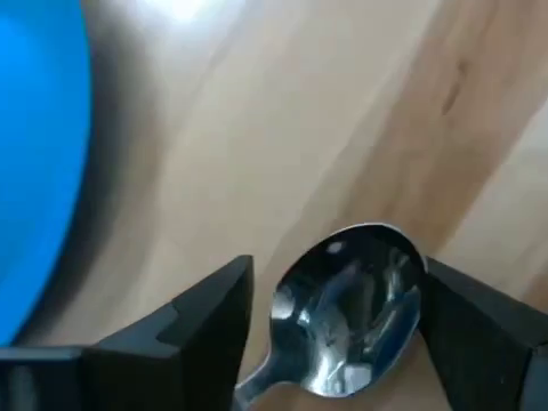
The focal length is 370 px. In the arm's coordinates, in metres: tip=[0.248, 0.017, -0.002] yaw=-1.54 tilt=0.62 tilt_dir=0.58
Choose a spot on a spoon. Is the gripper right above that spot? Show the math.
Spoon: at (348, 303)
Where the gripper would land: (336, 273)
Offset right in the image ~ 0.005 m
Offset up in the image ~ -0.008 m
Image right, in the arm's axes = (cos(yaw), sin(yaw)) = (cos(-1.54), sin(-1.54)) = (0.031, -1.000)
Image up, in the arm's axes = (-sin(yaw), cos(yaw)) = (1.000, 0.031)
Move = offset right * image right + offset up * image up = 0.005 * (0.031, -1.000) + (-0.008) * (1.000, 0.031) = (-0.008, -0.005) m
Goal = tip + move = (0.248, 0.017) + (-0.008, -0.005) = (0.240, 0.012) m
Distance to move = sqrt((-0.008)**2 + (-0.005)**2) = 0.009 m
Lined up (within 0.02 m)? 0.009 < 0.02, so yes
